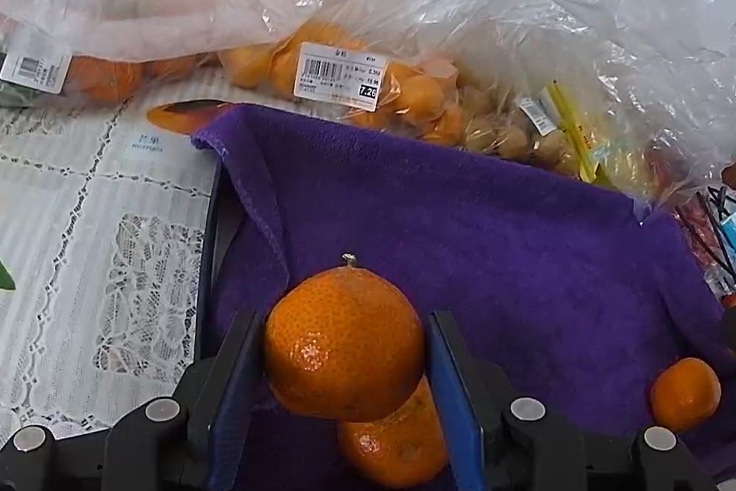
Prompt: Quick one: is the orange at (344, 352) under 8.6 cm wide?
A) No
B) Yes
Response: B

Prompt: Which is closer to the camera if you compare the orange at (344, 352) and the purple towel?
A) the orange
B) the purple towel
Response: A

